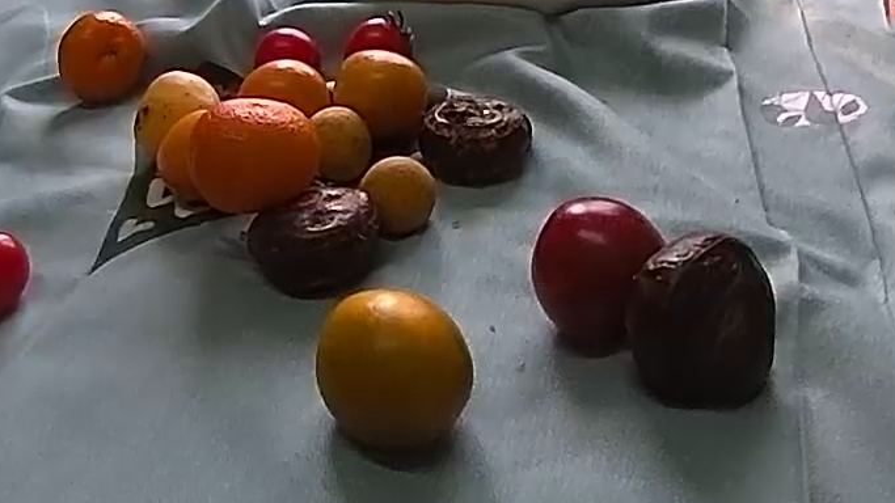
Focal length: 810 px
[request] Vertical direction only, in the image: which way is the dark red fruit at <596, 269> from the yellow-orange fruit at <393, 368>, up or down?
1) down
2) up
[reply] 2) up
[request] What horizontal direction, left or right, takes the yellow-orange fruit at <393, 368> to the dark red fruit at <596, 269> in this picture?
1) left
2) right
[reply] 2) right
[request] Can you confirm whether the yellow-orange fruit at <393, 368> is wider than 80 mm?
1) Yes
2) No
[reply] 2) No
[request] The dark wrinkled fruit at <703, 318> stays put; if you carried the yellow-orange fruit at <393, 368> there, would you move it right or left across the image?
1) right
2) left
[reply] 1) right
